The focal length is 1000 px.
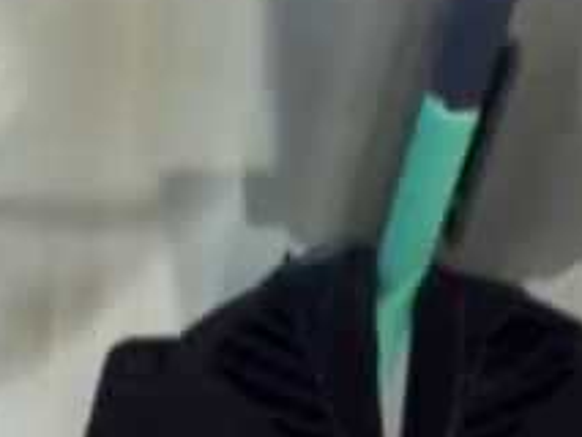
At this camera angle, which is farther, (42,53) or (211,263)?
(211,263)

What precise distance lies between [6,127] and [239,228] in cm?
4.9

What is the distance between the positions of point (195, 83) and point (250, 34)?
0.049 ft

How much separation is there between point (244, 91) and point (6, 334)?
87 mm

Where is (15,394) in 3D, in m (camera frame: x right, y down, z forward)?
(-0.065, 0.042, 0.244)

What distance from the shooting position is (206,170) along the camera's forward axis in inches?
7.80

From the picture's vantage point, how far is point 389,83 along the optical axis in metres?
0.18

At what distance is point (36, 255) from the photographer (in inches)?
8.55

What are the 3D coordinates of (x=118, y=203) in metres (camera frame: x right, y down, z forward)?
(-0.034, -0.003, 0.206)

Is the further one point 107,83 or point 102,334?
point 102,334

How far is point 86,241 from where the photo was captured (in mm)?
213

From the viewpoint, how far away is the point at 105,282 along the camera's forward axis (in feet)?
0.72

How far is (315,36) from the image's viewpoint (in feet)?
0.58

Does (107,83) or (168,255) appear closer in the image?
(107,83)

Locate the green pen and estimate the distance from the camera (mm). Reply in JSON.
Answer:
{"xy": [433, 151], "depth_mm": 183}

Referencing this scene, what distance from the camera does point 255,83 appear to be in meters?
0.18

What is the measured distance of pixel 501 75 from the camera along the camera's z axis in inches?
6.76
